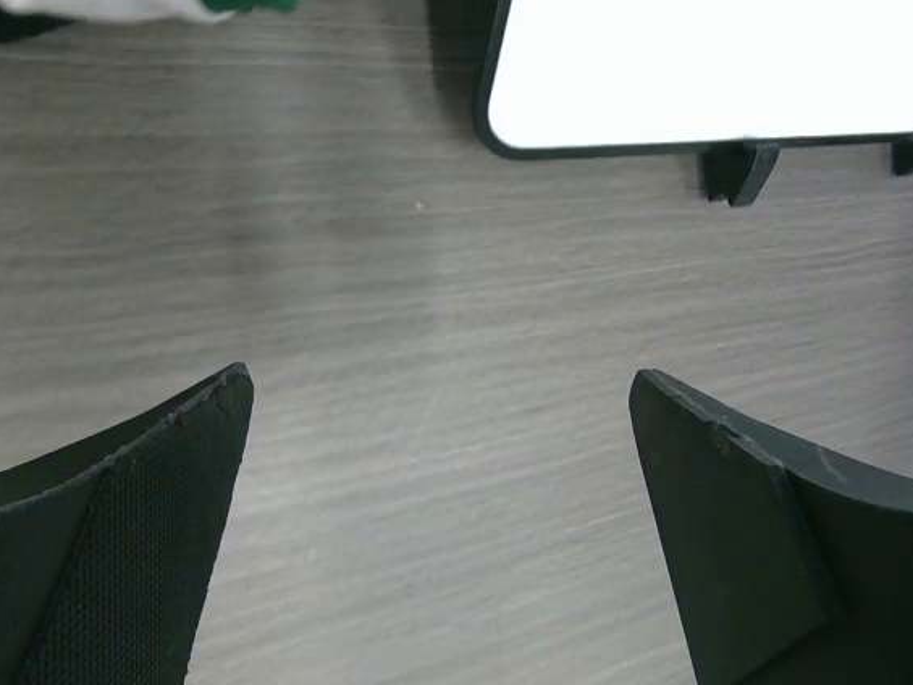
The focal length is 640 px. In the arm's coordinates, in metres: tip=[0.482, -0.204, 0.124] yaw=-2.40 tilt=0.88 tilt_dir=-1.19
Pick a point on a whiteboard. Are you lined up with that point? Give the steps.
Whiteboard: at (664, 26)
Going straight down, the gripper lands at: (343, 330)
Error right in the image ≈ 0.107 m
Error up in the image ≈ 0.112 m
Image right, in the arm's axes = (cos(yaw), sin(yaw)) = (cos(-2.40), sin(-2.40)) = (-0.737, -0.675)
Image up, in the arm's axes = (-sin(yaw), cos(yaw)) = (0.675, -0.737)
Move = error right × image right + error up × image up = 0.107 × (-0.737, -0.675) + 0.112 × (0.675, -0.737) = (-0.003, -0.155) m
Target = tip + move = (0.482, -0.204) + (-0.003, -0.155) = (0.479, -0.359) m
Length of the move = √((-0.003)² + (-0.155)²) = 0.155 m
Lined up (within 0.02 m)? 0.155 ≥ 0.02, so no
